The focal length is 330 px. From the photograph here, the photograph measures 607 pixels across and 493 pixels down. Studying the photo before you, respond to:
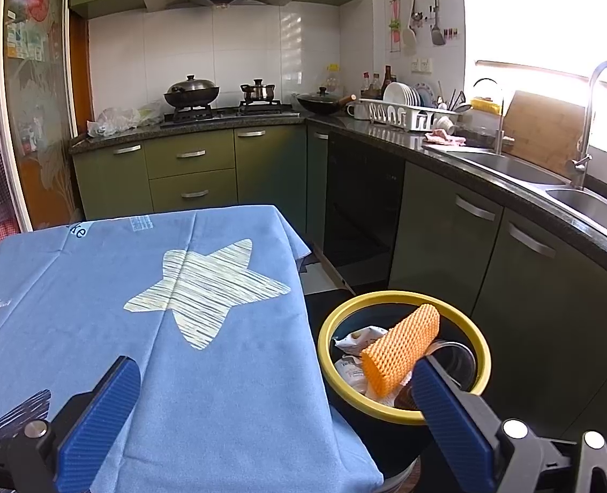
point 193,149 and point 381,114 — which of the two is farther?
point 193,149

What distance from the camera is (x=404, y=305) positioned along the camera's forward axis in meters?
0.485

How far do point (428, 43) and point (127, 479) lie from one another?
6.134 ft

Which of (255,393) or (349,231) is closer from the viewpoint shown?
(255,393)

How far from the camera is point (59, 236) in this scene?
0.519 meters

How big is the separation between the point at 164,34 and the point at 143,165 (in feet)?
3.095

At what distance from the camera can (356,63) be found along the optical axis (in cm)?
186.8

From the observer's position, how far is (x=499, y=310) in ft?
2.203

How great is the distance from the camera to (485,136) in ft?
3.713

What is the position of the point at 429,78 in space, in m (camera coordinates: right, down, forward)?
(0.650, -0.850, 1.429)

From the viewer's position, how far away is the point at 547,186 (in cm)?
68.0

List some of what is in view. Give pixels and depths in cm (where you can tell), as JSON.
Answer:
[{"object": "yellow-rimmed bin", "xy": [485, 348], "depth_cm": 37.5}, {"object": "orange foam net sleeve", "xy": [401, 348]}]

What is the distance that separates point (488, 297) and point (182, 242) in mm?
689

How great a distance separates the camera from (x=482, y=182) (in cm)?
68.2

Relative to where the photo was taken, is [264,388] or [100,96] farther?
[100,96]

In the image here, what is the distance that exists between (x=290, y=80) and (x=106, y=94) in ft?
3.942

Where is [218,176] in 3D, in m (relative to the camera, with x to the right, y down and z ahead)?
(-0.435, -0.369, 1.661)

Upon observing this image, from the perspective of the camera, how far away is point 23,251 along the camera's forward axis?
18.92 inches
